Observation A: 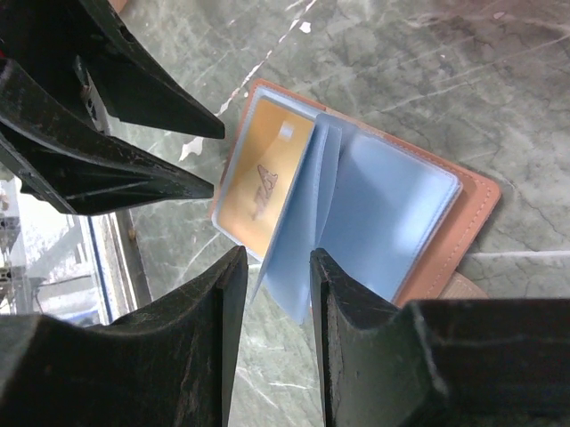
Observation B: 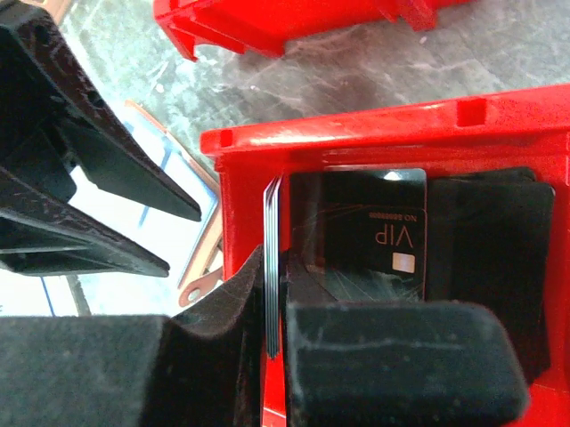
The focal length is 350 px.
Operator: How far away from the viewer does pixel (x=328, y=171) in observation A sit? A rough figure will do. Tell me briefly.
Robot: The camera is 15 centimetres from pixel (x=328, y=171) in observation A.
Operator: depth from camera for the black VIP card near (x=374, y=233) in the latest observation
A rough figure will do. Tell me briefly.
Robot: The camera is 18 centimetres from the black VIP card near (x=374, y=233) in the latest observation.
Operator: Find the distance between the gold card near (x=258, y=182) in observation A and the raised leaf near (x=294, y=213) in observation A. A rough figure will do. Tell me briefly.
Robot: Around 7 centimetres, point to point.
